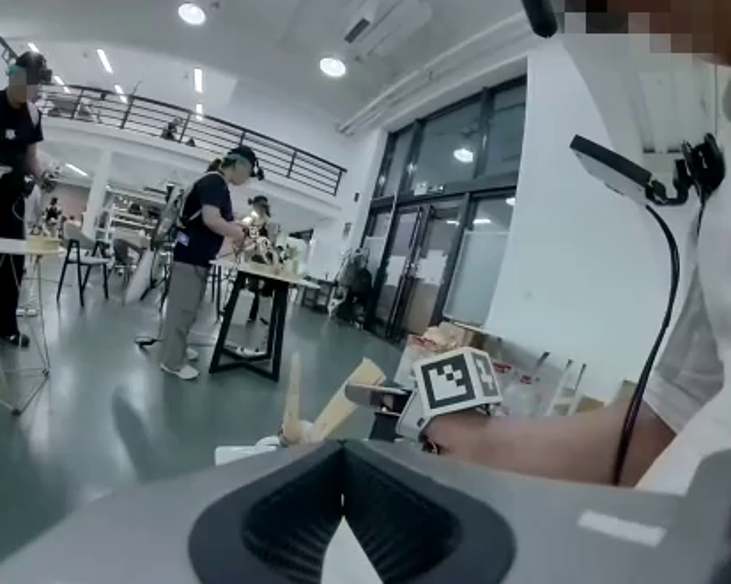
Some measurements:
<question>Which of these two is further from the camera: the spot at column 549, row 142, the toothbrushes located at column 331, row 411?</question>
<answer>The spot at column 549, row 142.</answer>
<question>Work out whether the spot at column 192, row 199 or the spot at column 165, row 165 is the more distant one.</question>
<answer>The spot at column 165, row 165.</answer>
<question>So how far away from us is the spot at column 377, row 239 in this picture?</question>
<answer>548 cm.</answer>
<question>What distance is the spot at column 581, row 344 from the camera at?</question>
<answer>203 cm.</answer>
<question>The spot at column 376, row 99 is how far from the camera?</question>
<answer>514 cm.</answer>
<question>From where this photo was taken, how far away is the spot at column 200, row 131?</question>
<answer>492 cm.</answer>
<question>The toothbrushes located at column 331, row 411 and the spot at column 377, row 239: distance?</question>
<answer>525 cm.</answer>
